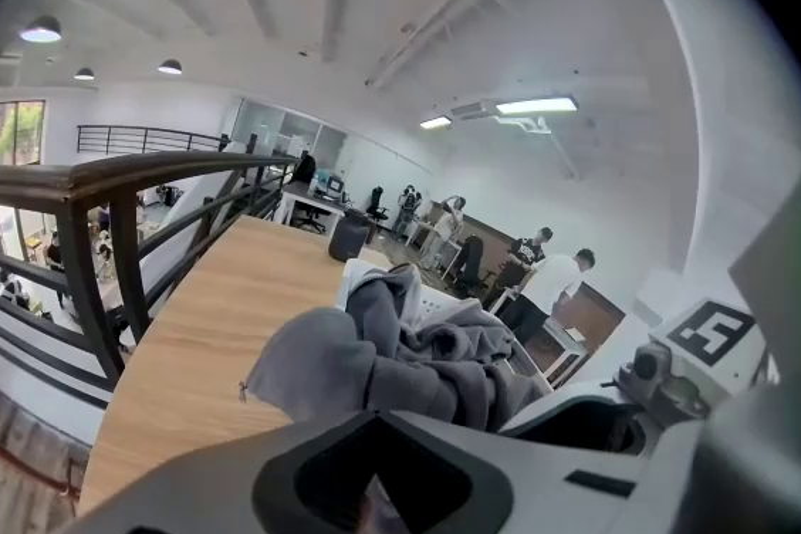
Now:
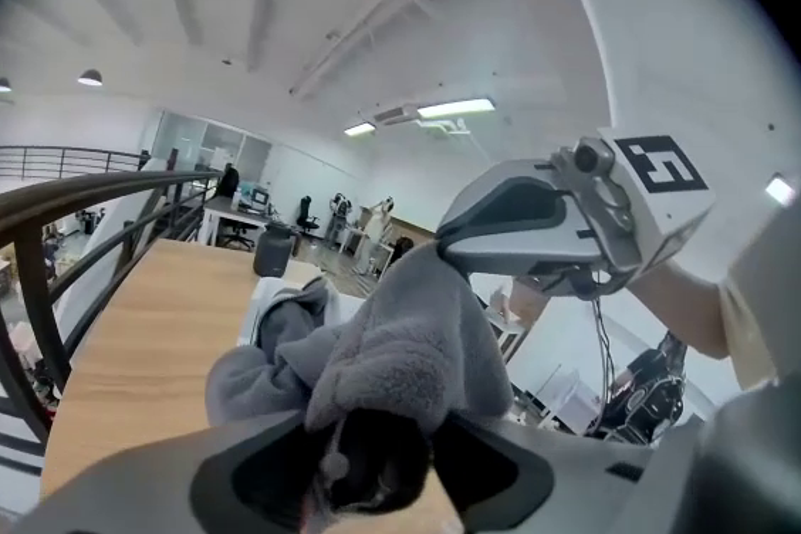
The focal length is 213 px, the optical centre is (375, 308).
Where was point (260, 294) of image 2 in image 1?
[349, 272]
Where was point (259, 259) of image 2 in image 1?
[334, 242]
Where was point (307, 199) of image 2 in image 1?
[378, 190]
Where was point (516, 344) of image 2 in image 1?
[575, 366]
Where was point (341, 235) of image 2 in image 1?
[409, 227]
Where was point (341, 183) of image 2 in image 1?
[414, 176]
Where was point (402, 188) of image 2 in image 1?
[477, 184]
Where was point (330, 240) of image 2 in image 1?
[397, 232]
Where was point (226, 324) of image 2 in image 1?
[301, 297]
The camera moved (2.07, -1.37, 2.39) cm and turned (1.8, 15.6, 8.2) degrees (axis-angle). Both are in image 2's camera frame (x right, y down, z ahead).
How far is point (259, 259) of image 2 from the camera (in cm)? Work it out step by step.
In image 1: (334, 242)
Lens distortion: too large to triangulate
Depth ≈ 76.6 cm
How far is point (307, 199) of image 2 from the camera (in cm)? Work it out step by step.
In image 1: (378, 190)
Lens distortion: too large to triangulate
Depth ≈ 509.2 cm
